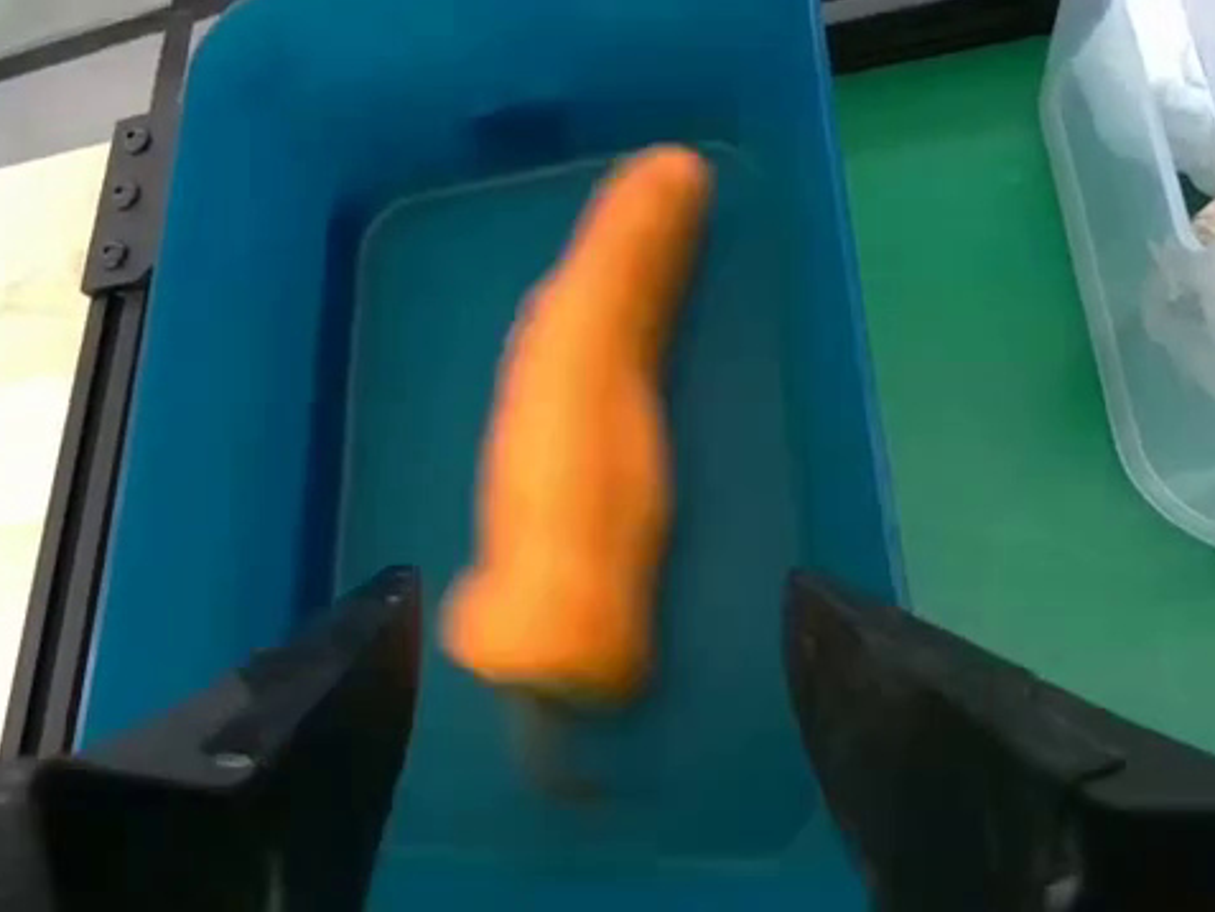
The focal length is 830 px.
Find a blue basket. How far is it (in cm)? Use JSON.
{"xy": [266, 171], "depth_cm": 19.5}
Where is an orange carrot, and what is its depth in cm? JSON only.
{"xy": [576, 454], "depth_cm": 15.7}
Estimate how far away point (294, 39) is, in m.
0.186
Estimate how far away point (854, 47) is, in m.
0.201
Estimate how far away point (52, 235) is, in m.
0.280
